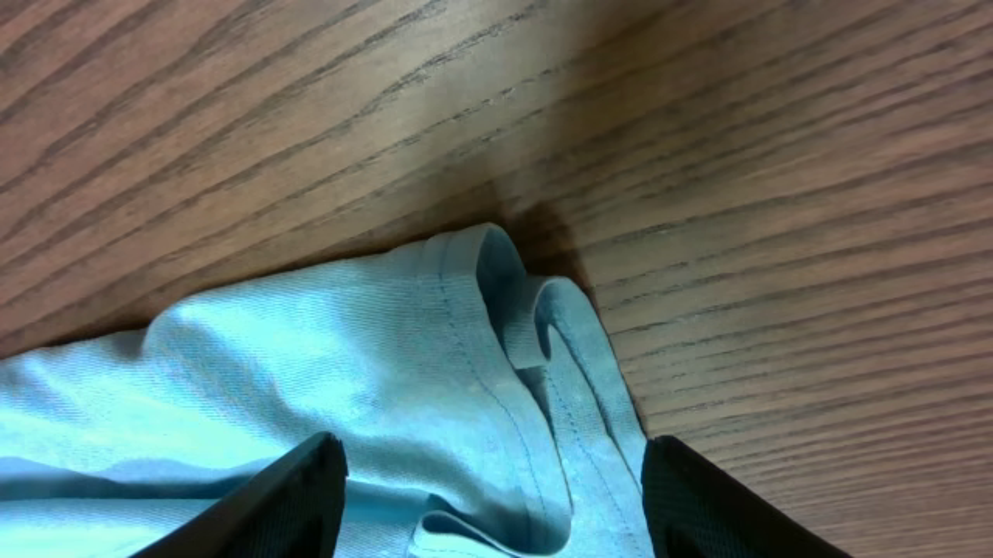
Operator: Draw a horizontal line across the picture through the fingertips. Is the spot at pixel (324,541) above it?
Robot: No.
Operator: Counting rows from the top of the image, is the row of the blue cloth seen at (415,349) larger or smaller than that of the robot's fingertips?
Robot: The row number is smaller for the blue cloth seen at (415,349).
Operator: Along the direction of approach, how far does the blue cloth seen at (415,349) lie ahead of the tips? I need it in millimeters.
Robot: 31 mm more.
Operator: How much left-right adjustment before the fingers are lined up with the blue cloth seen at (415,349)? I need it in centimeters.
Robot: 1.9 cm left to line up with the blue cloth seen at (415,349).
